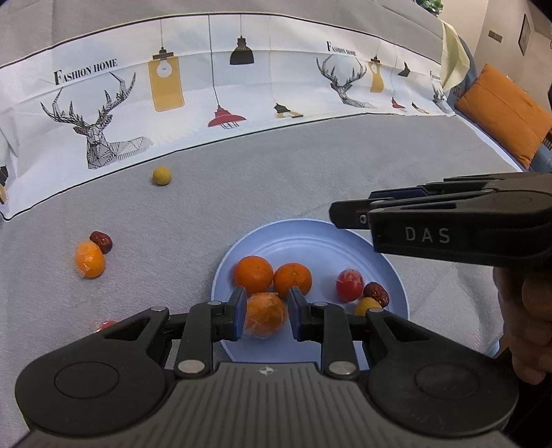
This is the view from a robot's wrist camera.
- Is it the case that the wrapped orange @ (89, 258) is closer to the camera than the yellow ball-shaped fruit @ (161, 175)?
= Yes.
- Which is nearer in depth, the light blue plate @ (311, 229) or the surface at (362, 189)?
= light blue plate @ (311, 229)
- Please compare the surface at (80, 191) and the date @ (101, 240) and say which is nearer to the camera.
= date @ (101, 240)
- The surface at (208, 354) is how far from the camera? [cm]
= 6.7
- Which would the camera see as farther away: the surface at (455, 246) or the surface at (96, 160)?
= surface at (96, 160)
- I want to know how far the surface at (307, 196) is from the camera. [cm]
= 35.6
- Distance of the surface at (420, 115) from the lens? [cm]
= 70.8
